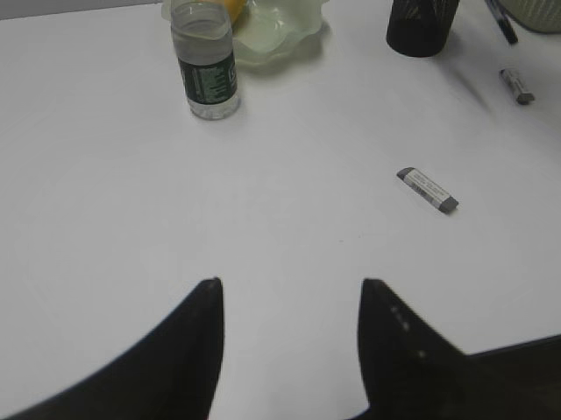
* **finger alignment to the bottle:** Left: 8 cm / up: 7 cm.
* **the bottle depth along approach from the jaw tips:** 34 cm.
